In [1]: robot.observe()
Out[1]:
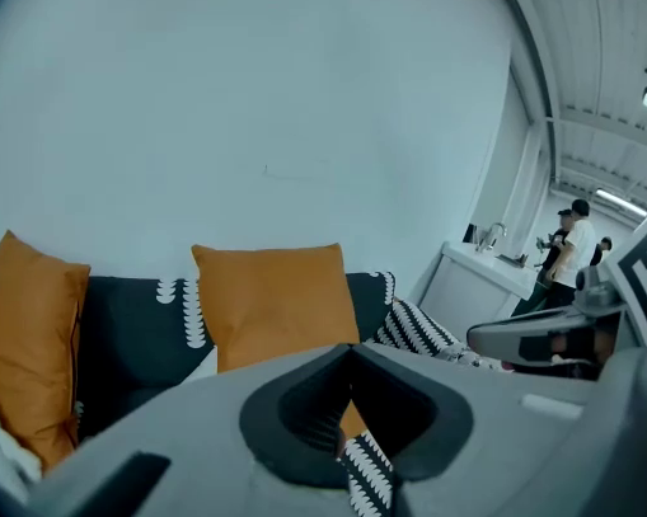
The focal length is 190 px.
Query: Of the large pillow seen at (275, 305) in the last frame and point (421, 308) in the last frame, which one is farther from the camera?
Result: point (421, 308) in the last frame
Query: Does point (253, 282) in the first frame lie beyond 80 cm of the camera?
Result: no
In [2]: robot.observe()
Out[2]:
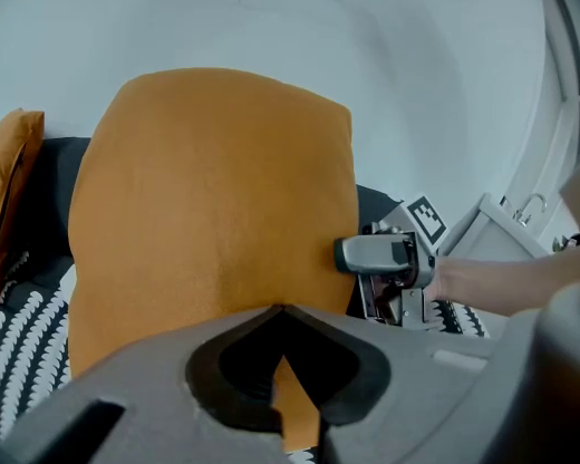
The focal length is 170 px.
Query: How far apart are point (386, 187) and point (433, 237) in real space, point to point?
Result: approx. 25.2 cm
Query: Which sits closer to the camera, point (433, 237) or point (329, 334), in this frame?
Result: point (329, 334)
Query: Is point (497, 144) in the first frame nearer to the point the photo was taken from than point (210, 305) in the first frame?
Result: no
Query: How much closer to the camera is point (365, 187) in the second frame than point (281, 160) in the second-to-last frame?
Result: 8.5 cm
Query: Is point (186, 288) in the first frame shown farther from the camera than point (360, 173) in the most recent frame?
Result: yes
